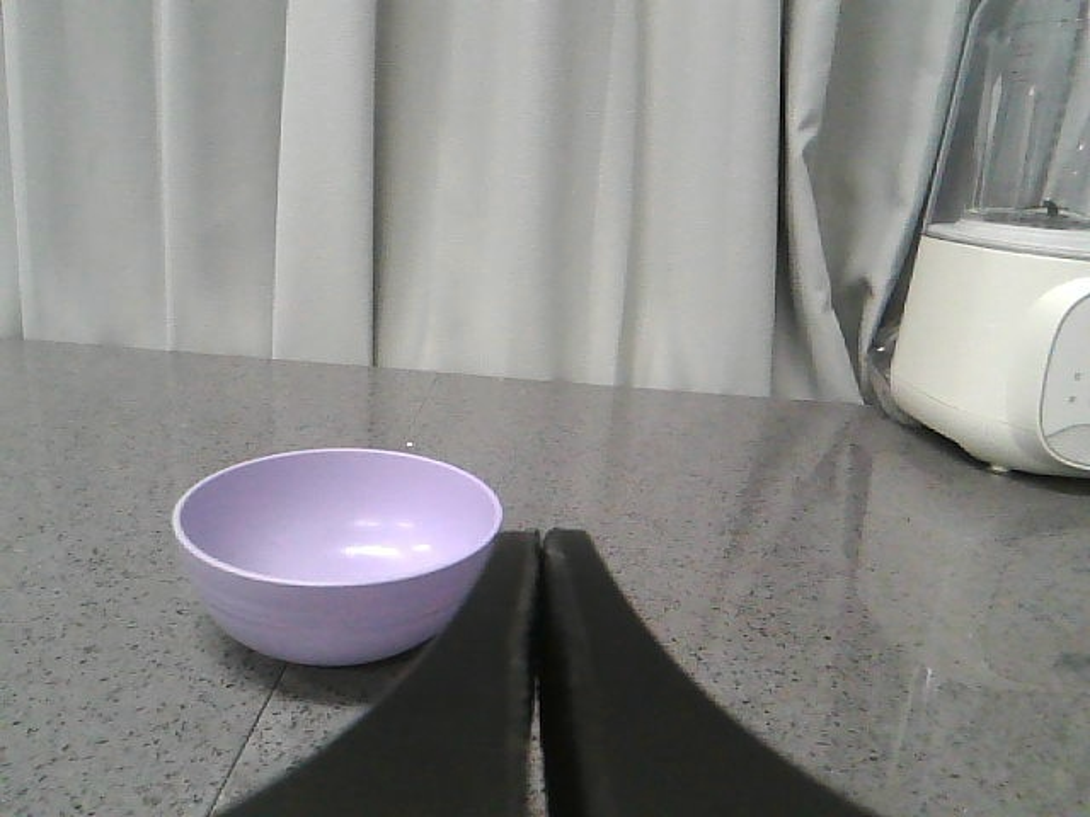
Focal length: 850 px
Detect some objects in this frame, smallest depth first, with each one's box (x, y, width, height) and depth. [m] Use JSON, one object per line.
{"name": "purple bowl", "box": [172, 449, 330, 217], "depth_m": 0.405}
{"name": "white blender", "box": [891, 0, 199, 477], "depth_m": 0.626}
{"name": "white curtain", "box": [0, 0, 967, 400], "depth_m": 0.775}

